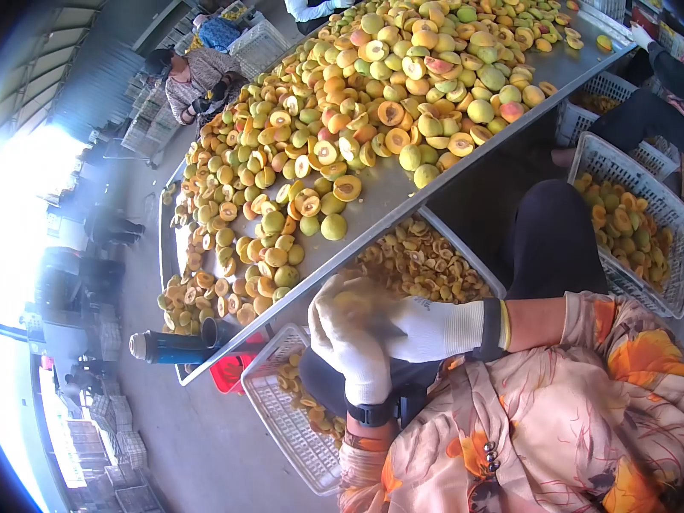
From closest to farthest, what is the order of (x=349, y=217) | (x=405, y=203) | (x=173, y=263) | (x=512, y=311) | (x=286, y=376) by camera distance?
1. (x=512, y=311)
2. (x=405, y=203)
3. (x=349, y=217)
4. (x=286, y=376)
5. (x=173, y=263)

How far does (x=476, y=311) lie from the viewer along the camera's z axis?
0.897ft

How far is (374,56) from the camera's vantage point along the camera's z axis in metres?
0.523

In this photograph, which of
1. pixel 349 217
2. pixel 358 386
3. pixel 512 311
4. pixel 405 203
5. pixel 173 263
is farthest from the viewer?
pixel 173 263

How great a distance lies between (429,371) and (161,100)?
3592 mm

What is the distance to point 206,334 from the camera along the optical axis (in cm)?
72.4

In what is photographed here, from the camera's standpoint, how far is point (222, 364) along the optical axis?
1.009 m

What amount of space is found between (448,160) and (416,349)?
0.409m

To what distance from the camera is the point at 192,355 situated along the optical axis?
0.683 m

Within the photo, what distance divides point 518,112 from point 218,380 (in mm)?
1350

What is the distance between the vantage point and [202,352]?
0.706m

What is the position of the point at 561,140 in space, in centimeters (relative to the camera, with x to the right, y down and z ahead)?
(80.2, -44.7, 64.7)

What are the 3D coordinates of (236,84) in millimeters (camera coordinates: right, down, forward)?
(-644, -1019, 1228)

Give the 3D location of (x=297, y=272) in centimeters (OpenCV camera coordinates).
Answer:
(-11.0, 4.0, 64.9)

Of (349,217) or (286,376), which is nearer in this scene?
(349,217)

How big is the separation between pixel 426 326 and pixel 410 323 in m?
0.019

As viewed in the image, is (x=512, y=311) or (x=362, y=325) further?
(x=362, y=325)

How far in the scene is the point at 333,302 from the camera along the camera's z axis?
296mm

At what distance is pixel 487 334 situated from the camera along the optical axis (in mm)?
245

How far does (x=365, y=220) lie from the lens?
23.45 inches

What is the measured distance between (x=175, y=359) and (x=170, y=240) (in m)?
0.684

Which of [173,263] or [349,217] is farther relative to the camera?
[173,263]

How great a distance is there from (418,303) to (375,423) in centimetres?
16.6
